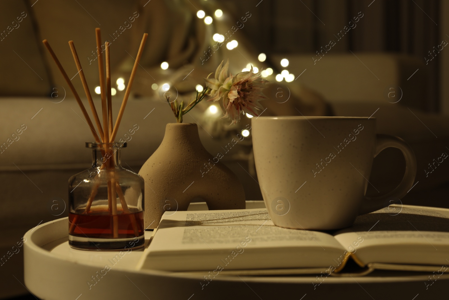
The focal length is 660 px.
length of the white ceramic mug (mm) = 130
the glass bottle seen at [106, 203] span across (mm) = 62
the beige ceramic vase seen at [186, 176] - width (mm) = 106
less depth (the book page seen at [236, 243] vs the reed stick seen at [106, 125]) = book page
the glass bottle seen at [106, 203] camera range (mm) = 553
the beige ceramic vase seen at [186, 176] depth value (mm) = 639
